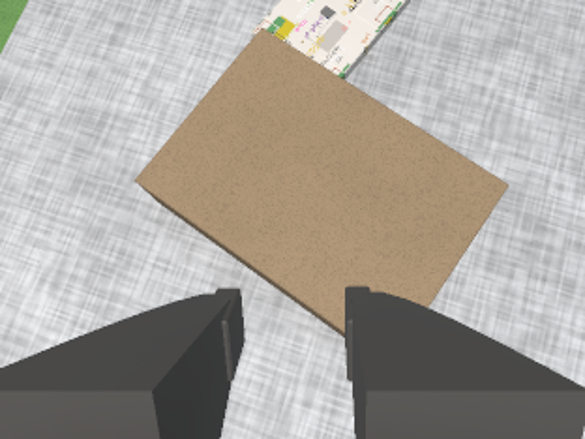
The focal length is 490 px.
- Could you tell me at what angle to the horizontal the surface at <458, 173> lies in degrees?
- Approx. 0°.
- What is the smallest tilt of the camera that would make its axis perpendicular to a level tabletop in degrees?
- Approx. 15°.
